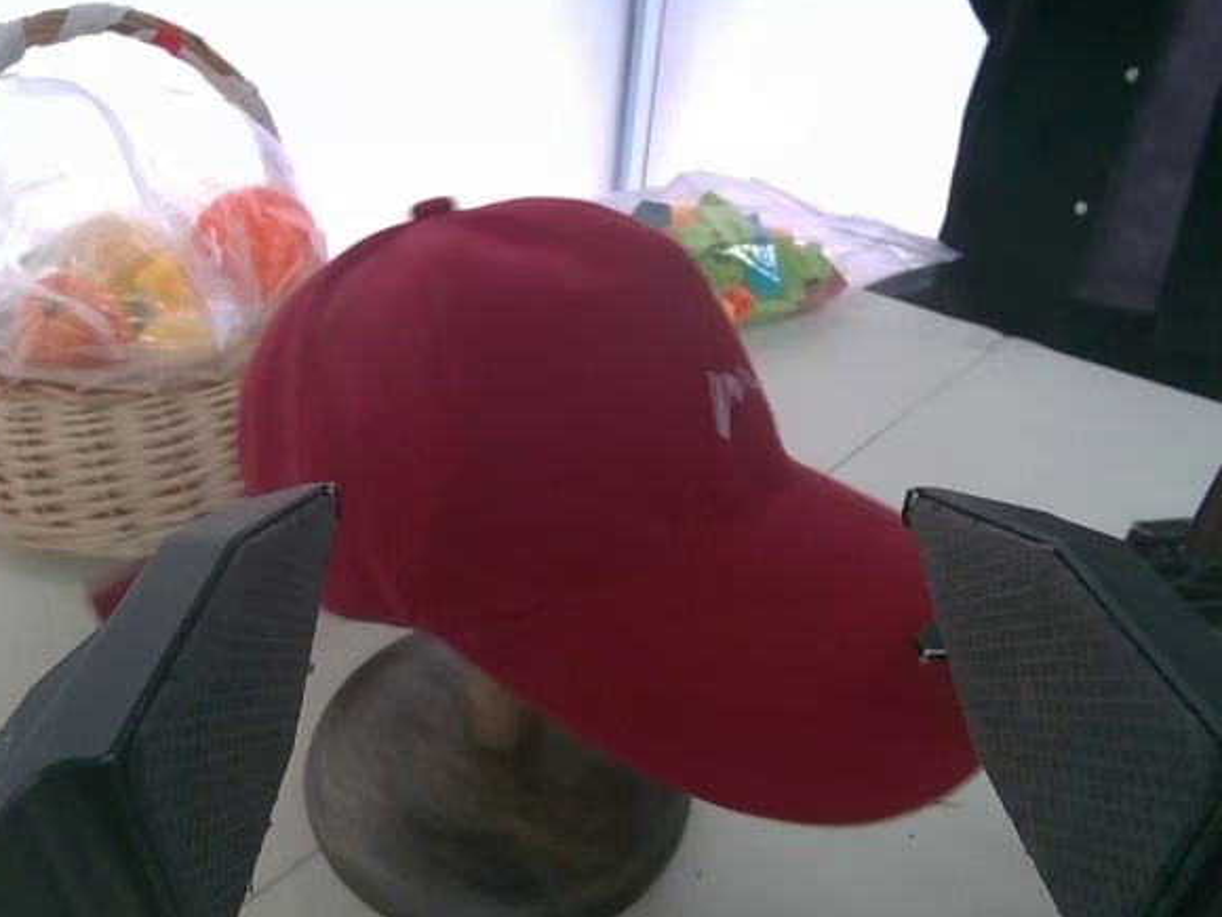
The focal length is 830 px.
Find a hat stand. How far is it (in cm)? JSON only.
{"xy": [487, 804], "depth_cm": 29.1}
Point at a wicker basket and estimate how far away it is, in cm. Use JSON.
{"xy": [74, 437], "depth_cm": 37.6}
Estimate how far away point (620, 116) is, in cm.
114.4
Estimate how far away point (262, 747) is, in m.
0.08
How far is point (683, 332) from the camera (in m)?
0.22
